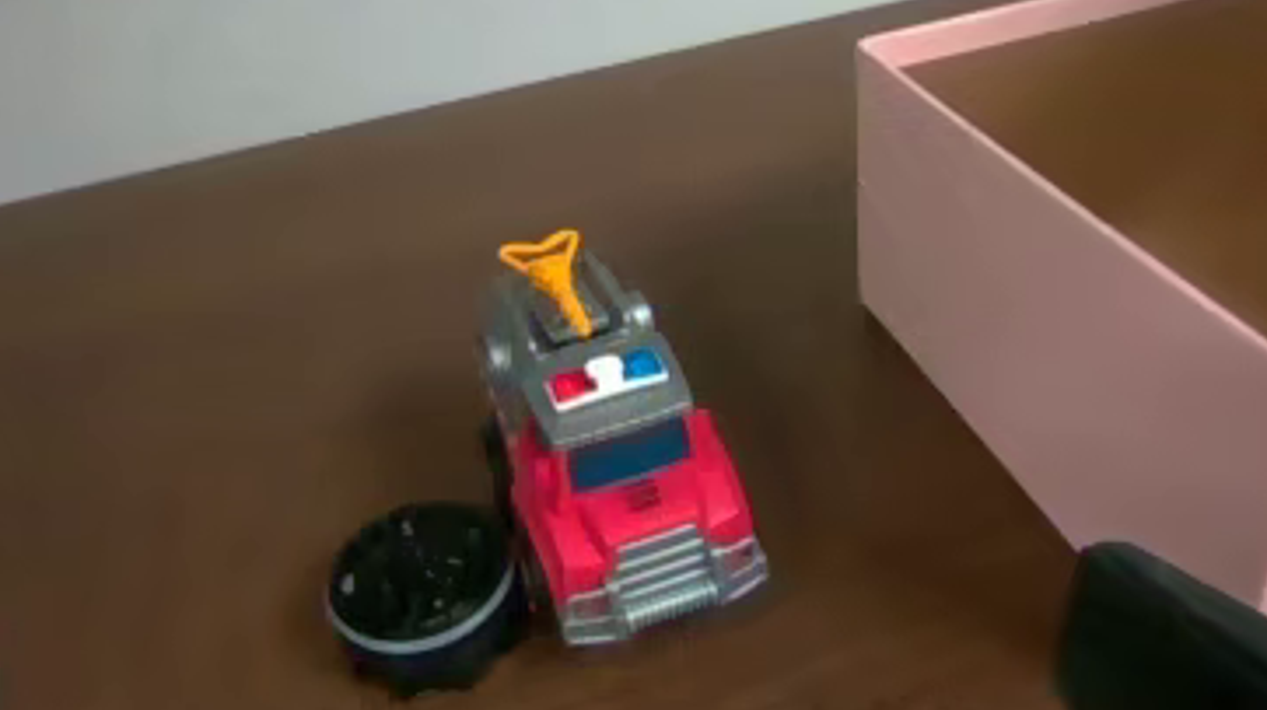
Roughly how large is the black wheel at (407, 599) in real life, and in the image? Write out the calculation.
Physical span ≈ 5.3 cm
Endpoints: (327, 599), (519, 599)
Span in pixels = 519 - 327 = 192 px
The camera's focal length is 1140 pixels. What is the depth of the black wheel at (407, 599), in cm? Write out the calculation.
Distance from the camera = focal length · physical span / span in pixels = 1140 · 5.3 / 192 = 31.5 cm
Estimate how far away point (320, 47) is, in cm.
61.0
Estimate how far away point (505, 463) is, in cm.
34.3
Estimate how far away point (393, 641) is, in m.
0.29
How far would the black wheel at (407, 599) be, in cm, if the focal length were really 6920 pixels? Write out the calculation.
Distance from the camera = focal length · physical span / span in pixels = 6920 · 5.3 / 192 = 191.0 cm
